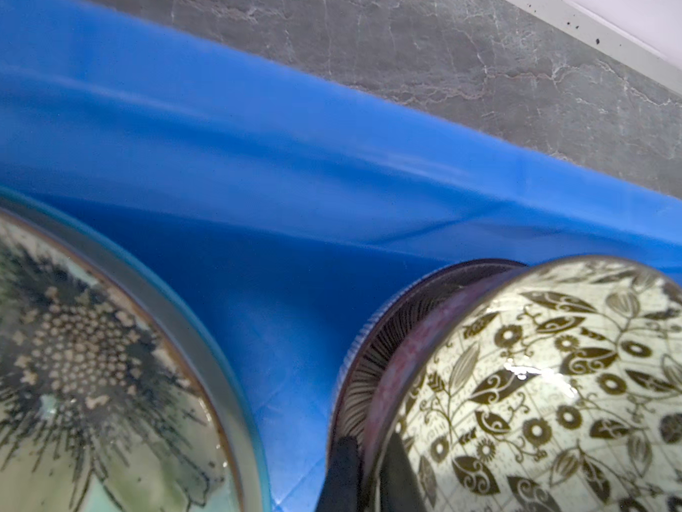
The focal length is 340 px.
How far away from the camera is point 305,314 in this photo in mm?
148

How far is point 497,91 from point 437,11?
0.052m

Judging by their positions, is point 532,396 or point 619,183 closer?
point 619,183

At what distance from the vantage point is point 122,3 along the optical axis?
0.138 metres

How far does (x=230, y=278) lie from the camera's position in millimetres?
139

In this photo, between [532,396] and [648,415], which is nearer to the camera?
[648,415]

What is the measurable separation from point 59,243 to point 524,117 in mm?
223

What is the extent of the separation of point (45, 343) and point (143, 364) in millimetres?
25

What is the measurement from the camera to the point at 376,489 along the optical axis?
7.0 centimetres

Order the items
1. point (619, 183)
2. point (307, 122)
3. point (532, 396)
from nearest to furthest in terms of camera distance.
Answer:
point (307, 122) → point (619, 183) → point (532, 396)

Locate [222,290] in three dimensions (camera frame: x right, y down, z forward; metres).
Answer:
(-0.047, 0.013, 0.138)

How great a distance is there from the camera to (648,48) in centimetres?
25.7

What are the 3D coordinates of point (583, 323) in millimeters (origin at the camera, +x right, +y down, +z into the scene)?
(81, 21, 107)

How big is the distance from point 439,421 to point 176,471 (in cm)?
9.4

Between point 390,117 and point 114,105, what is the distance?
0.042 meters

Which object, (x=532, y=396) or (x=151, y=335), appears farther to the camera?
(x=532, y=396)

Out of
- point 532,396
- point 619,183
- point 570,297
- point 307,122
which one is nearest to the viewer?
point 307,122

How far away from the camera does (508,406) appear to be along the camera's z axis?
13.3 centimetres

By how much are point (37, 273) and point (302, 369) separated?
0.305ft

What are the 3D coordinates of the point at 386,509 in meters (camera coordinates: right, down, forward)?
(0.009, 0.048, 0.067)

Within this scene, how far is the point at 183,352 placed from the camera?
91 millimetres

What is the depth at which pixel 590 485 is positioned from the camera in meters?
0.115

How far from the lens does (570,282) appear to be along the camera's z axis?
0.095 metres
